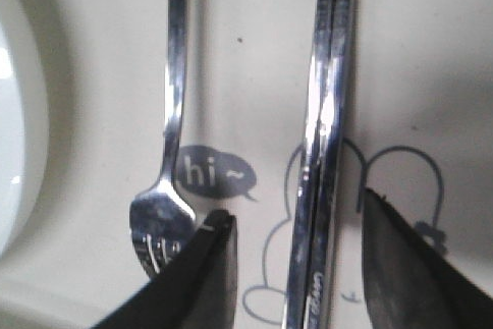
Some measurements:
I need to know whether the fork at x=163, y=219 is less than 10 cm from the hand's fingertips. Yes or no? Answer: yes
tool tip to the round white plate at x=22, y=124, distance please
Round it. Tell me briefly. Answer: The round white plate at x=22, y=124 is located 10 cm from the end effector's fingertips.
